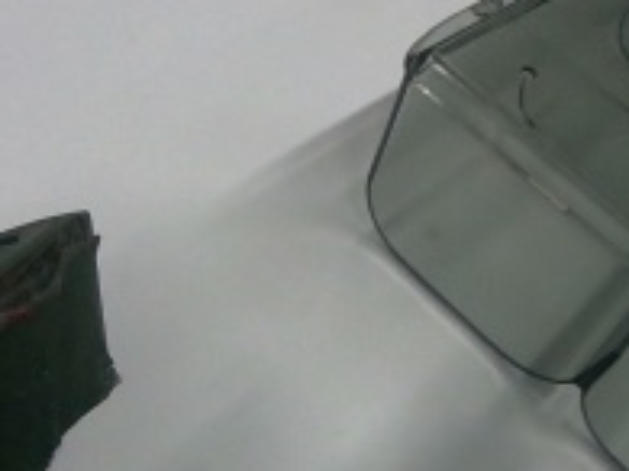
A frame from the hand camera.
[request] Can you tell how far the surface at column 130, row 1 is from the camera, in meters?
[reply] Around 0.190 m.
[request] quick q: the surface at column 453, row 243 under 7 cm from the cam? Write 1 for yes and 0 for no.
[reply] 0
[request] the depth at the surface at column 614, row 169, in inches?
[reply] It's about 7.3 in away.
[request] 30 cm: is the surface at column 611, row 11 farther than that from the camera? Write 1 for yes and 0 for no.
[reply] 0
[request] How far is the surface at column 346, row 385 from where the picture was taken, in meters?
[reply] The depth is 0.137 m.
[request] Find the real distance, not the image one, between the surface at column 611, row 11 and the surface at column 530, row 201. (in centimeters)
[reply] 11.5 cm
